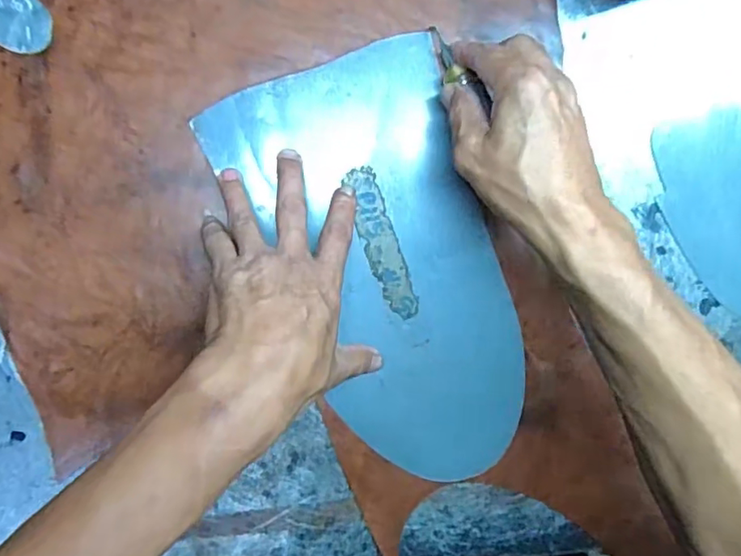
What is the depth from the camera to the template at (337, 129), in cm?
39.2
